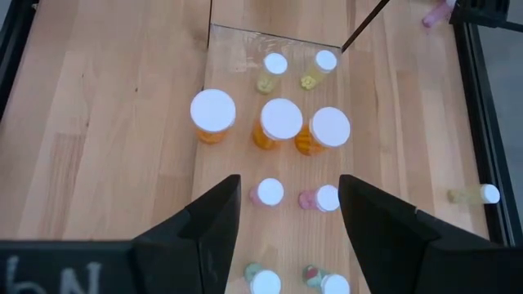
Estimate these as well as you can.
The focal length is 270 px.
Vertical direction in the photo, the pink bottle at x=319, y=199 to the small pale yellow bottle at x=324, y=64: up.
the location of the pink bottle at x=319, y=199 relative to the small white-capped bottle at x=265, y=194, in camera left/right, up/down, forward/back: 54 mm right, 7 mm down and 10 mm forward
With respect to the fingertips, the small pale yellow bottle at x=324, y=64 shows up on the right side of the frame.
